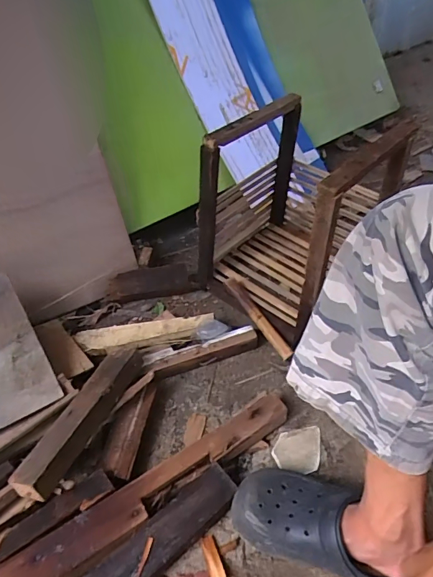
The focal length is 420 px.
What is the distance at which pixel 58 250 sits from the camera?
0.901 meters

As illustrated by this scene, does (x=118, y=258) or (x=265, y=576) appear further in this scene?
(x=118, y=258)

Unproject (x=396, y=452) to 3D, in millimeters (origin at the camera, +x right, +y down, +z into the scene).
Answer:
(201, 183, 469)

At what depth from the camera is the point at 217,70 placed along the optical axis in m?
1.064

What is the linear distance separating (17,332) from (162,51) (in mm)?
741

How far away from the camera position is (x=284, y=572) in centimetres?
60.1

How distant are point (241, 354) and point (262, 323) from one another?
0.253 feet

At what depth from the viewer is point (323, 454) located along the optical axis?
2.327 ft

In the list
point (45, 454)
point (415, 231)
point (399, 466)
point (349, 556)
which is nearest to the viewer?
point (415, 231)

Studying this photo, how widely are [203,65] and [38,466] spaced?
38.21 inches

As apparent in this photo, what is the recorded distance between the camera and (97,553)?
1.893 feet

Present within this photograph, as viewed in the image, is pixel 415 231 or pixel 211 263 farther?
pixel 211 263

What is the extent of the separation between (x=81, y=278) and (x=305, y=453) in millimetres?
589

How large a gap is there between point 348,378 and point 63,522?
1.495 ft

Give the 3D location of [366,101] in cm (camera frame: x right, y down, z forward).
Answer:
(54.7, -68.1, 153.2)

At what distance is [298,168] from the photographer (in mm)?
933

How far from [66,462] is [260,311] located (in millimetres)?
461

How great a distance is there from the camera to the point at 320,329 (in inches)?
19.04

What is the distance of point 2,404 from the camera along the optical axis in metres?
0.702

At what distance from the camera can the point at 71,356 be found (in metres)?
0.832

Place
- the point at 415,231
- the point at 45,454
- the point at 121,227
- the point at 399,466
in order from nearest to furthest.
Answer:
the point at 415,231 < the point at 399,466 < the point at 45,454 < the point at 121,227

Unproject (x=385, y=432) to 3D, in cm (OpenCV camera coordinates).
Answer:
(18.8, 16.1, 47.0)

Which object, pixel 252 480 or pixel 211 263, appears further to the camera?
pixel 211 263
